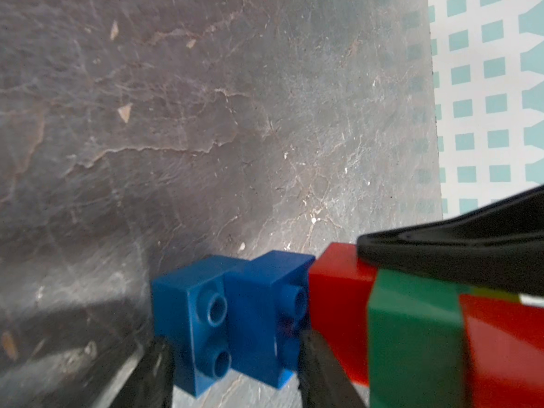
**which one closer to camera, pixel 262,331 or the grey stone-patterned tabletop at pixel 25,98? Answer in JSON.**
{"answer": "grey stone-patterned tabletop at pixel 25,98"}

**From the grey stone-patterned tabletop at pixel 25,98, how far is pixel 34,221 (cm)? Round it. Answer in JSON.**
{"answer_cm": 3}

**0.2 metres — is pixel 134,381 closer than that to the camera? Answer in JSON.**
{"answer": true}

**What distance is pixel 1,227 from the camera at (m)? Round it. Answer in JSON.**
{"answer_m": 0.07}

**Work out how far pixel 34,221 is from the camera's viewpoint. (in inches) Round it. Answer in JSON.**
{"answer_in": 3}

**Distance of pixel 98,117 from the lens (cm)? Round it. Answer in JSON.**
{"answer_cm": 9}

